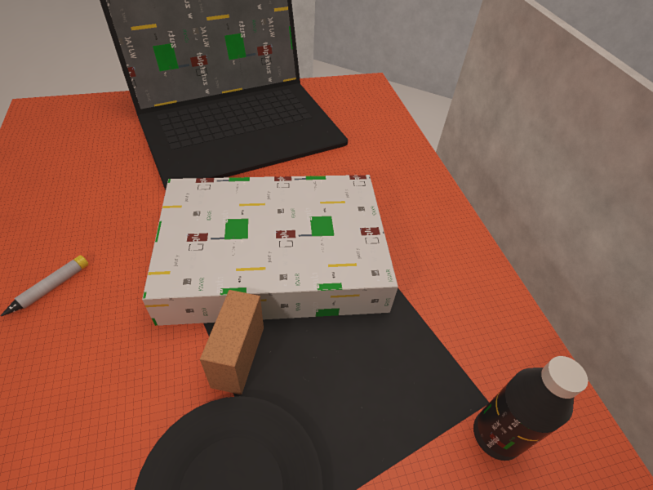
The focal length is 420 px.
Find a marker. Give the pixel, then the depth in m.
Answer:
(46,285), 0.523 m

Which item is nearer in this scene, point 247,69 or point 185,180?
point 185,180

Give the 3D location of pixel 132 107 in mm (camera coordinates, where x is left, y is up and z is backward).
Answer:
(372, 264, -811)

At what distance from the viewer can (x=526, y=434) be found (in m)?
0.374

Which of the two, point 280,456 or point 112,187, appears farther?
point 112,187

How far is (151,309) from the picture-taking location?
484 mm

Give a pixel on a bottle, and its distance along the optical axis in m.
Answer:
(529, 408), 0.356 m

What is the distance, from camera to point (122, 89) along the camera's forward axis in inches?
98.18

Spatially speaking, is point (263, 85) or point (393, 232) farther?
point (263, 85)

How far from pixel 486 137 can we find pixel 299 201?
582 millimetres

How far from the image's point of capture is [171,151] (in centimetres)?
71.2

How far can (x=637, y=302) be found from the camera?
2.143 ft

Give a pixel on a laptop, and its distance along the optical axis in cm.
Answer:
[217, 85], 81.2 cm

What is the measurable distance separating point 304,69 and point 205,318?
7.014 ft

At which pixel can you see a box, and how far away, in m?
(269, 248), 0.525 m

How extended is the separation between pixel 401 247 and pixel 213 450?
35.7 cm

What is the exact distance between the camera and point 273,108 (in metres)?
0.815

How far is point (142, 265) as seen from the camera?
1.868ft

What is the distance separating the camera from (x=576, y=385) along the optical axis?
33.0 cm

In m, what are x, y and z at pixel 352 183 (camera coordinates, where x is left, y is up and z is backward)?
(-0.037, 0.090, -0.614)

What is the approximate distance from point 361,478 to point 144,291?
302 millimetres
